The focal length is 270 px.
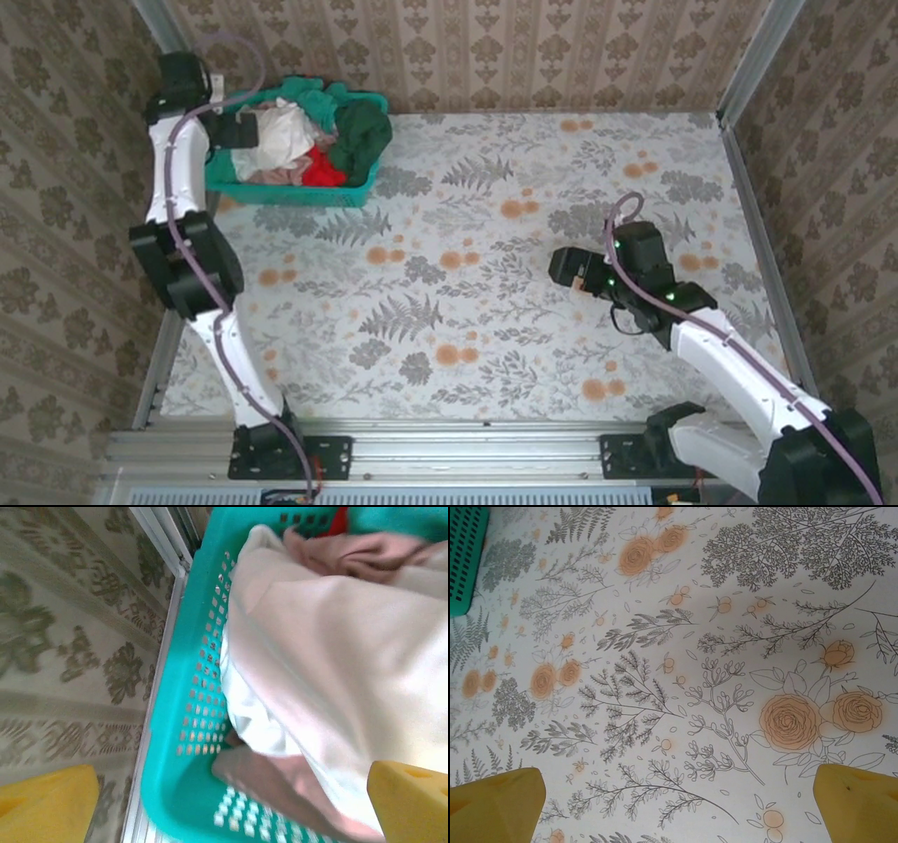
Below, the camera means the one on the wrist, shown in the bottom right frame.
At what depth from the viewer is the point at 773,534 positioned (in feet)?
0.729

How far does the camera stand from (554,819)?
26.0cm

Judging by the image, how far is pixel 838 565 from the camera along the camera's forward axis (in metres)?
0.195

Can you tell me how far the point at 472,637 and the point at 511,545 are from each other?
0.148m

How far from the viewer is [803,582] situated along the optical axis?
20.3cm

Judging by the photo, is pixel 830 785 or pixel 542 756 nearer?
pixel 830 785

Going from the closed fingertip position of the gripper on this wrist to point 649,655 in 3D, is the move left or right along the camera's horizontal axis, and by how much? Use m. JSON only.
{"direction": "left", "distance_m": 0.025}

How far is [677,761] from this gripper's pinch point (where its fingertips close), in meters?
0.128

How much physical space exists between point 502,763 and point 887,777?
356mm

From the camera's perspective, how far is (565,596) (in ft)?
1.055

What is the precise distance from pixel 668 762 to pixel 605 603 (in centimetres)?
17.6

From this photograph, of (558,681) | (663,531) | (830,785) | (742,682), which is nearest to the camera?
(830,785)

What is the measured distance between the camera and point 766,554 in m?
0.221

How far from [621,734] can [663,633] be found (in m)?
0.099

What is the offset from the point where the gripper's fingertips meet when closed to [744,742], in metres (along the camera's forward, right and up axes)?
(0.105, 0.048, -0.014)

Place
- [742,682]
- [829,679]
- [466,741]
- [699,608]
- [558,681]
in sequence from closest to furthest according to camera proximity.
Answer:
[829,679]
[742,682]
[699,608]
[558,681]
[466,741]

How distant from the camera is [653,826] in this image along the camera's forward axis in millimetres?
215

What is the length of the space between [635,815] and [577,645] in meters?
0.178

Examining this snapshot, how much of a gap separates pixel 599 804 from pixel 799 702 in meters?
0.188

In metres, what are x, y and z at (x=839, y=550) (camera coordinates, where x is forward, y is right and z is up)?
(0.197, 0.119, 0.091)

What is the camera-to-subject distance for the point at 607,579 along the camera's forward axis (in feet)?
0.972

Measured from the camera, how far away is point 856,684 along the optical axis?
6.88 inches

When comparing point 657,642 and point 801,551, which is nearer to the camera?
point 801,551

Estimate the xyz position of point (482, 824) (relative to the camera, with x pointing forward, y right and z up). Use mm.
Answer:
(66, -47, -36)

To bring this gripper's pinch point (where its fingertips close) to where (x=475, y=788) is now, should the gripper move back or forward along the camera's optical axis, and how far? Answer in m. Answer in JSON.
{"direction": "back", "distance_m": 0.019}

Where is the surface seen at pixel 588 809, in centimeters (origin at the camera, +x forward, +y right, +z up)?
(24.5, -7.9, -12.1)

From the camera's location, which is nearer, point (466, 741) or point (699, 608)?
point (699, 608)
